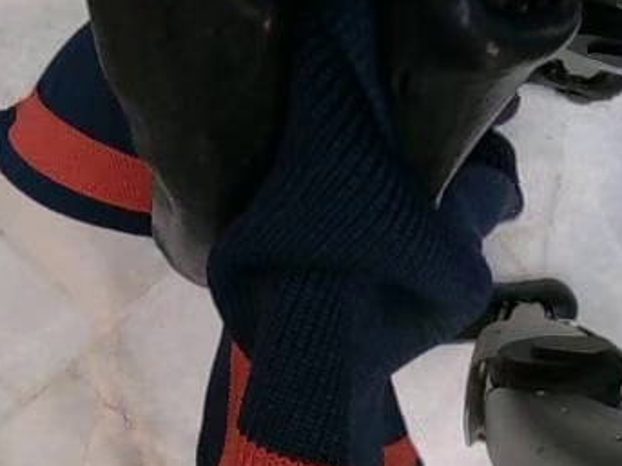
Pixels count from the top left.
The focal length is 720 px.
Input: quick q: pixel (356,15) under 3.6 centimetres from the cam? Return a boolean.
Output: False
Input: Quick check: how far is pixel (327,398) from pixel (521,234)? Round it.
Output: 75 centimetres.
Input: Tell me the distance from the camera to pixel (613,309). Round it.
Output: 78 centimetres.
